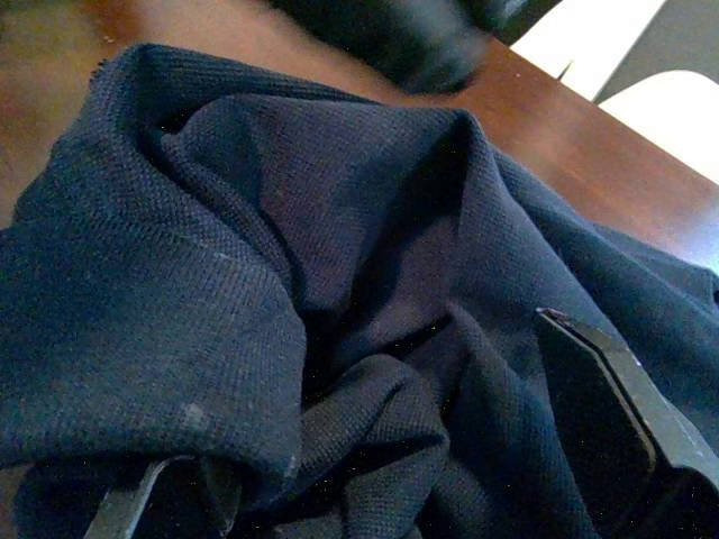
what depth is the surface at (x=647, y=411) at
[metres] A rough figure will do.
Approx. 0.07 m
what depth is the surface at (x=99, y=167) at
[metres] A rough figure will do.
Approx. 0.08 m
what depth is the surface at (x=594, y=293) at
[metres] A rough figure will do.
Approx. 0.14 m
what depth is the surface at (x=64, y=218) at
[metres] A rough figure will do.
Approx. 0.08 m
